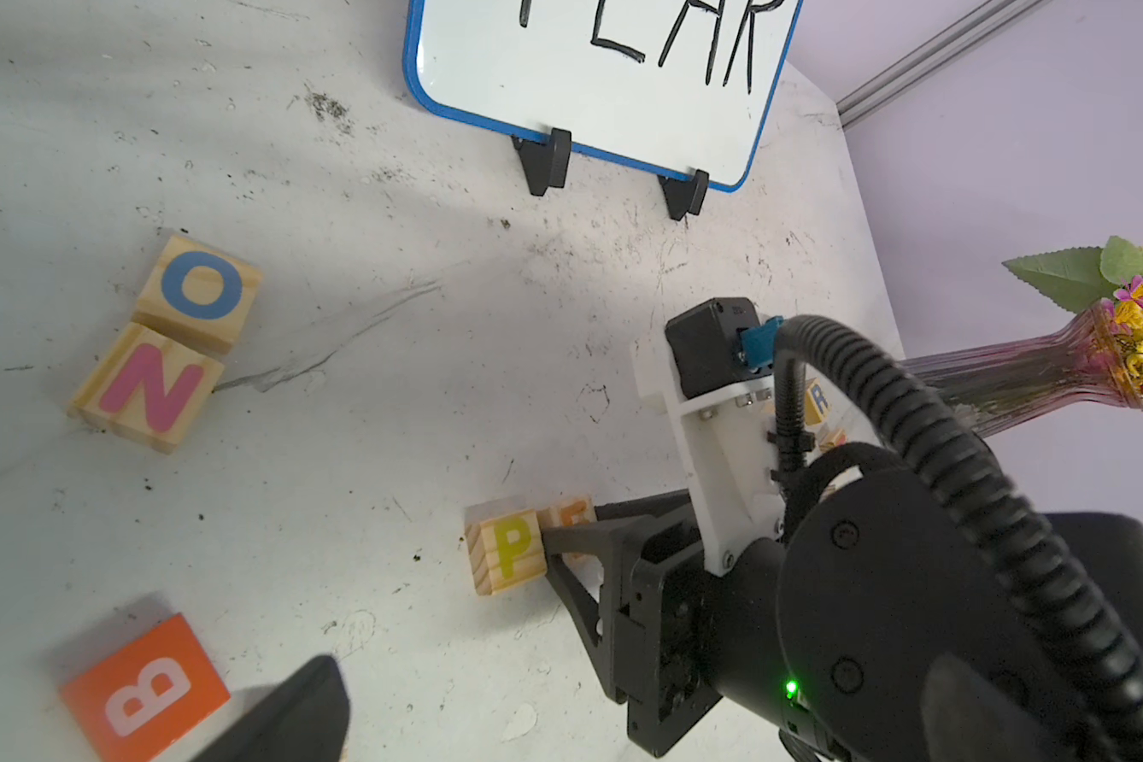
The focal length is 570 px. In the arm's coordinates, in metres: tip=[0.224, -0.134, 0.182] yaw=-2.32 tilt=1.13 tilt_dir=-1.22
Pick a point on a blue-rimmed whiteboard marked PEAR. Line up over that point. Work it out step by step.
Blue-rimmed whiteboard marked PEAR: at (615, 9)
Where the gripper would land: (312, 680)
Gap right in the image ~ 0.064 m
Gap up in the image ~ 0.331 m
Image right, in the arm's axes = (cos(yaw), sin(yaw)) = (cos(-2.32), sin(-2.32)) = (-0.681, -0.732)
Image up, in the arm's axes = (-sin(yaw), cos(yaw)) = (0.732, -0.681)
Move = gap right * image right + gap up * image up = 0.064 * (-0.681, -0.732) + 0.331 * (0.732, -0.681) = (0.199, -0.272) m
New position = tip + move = (0.224, -0.134) + (0.199, -0.272) = (0.423, -0.406) m
Length of the move = sqrt(0.199**2 + (-0.272)**2) = 0.337 m
Lined up to begin with (within 0.02 m)? 0.337 >= 0.02, so no
